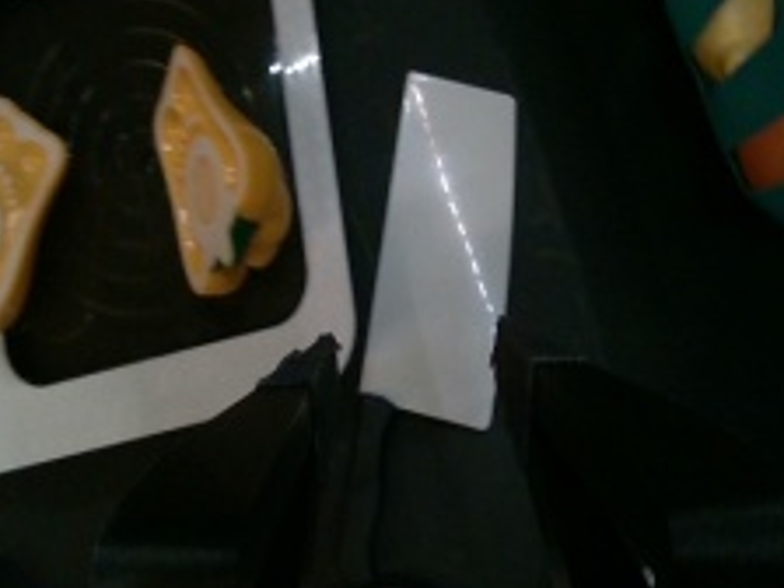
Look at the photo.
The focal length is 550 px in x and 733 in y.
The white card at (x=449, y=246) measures 5 cm across.
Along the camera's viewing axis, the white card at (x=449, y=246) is 21 cm out.
